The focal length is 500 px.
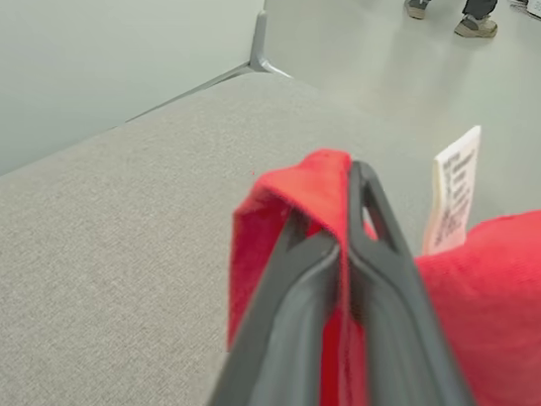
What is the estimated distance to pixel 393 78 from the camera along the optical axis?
1938mm

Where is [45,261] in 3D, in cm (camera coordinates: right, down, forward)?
(-20.6, 5.2, 47.9)

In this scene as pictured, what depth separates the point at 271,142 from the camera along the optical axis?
700 millimetres

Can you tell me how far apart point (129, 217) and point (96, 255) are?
5.9 centimetres

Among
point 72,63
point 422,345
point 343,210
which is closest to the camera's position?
point 422,345

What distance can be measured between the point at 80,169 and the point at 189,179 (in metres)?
0.122

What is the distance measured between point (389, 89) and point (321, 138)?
4.045 ft

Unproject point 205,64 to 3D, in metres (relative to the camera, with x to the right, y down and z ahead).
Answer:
(-0.168, -0.362, 1.268)

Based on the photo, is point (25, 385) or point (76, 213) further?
point (76, 213)

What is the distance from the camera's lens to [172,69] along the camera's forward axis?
116.5 centimetres

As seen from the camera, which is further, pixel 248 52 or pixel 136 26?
pixel 248 52

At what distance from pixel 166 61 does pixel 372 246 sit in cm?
113.2

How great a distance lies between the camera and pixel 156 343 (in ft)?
1.436

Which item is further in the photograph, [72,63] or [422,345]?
[72,63]

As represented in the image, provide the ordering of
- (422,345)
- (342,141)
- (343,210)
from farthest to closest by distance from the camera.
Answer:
1. (342,141)
2. (343,210)
3. (422,345)

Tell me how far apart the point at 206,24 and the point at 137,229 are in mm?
804

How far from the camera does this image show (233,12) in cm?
125.1

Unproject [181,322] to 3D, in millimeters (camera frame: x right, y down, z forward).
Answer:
(-77, 105, 456)

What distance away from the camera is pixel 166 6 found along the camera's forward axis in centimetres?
103.3

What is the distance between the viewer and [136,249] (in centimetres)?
50.5

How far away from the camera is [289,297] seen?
71 millimetres

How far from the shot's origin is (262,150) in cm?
68.0

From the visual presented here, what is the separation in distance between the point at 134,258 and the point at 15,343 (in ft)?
0.403
